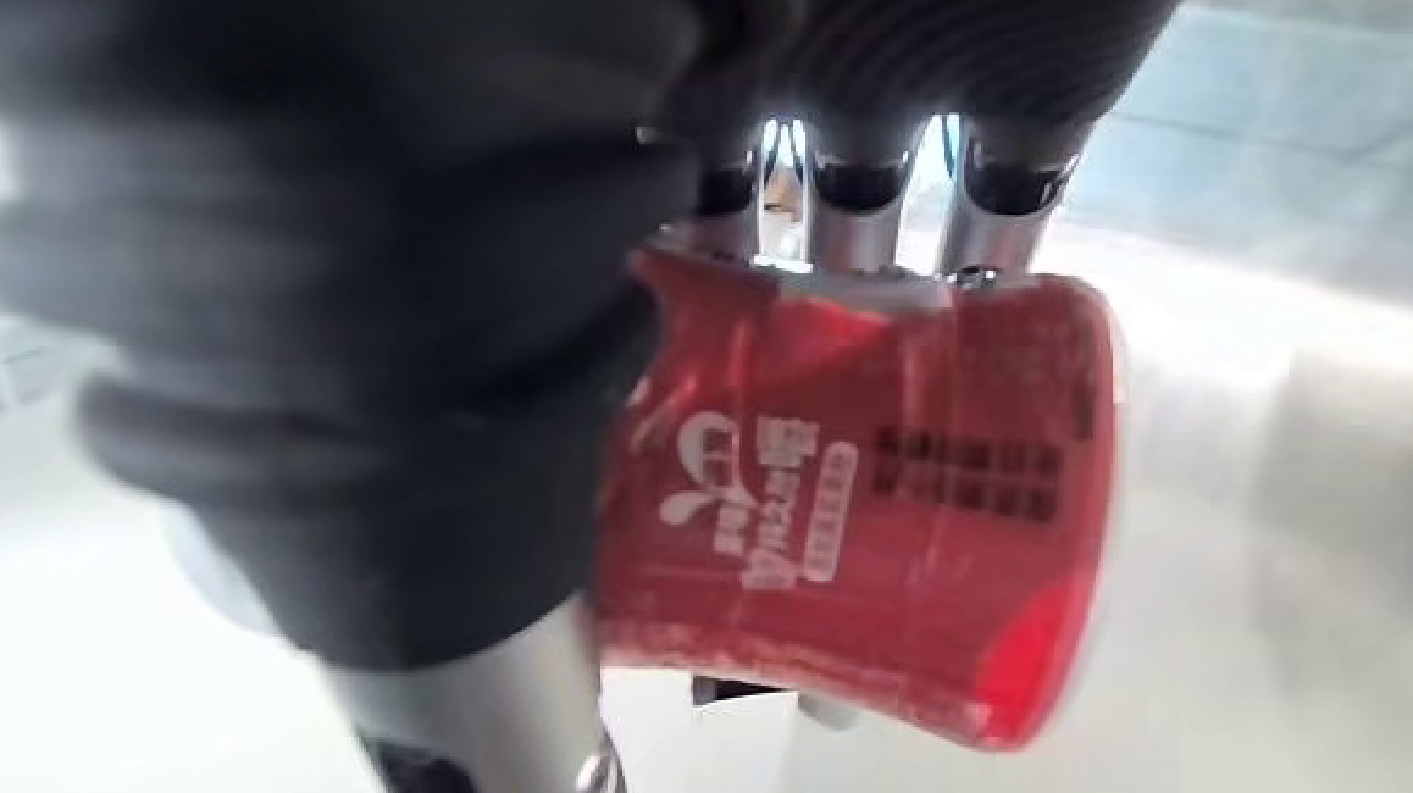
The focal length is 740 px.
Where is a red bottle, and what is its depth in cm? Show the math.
Location: (857, 494)
Opposite edges: (825, 692), (891, 280)
Size in pixels = sqrt((891 - 825)**2 + (692 - 280)**2) = 417 px
Physical size ~ 5.3 cm
Depth = focal length * physical size / size in pixels = 740 * 5.3 / 417 = 9.4 cm
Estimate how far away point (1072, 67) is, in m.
0.083
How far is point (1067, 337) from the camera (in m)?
0.089
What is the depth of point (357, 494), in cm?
5.6
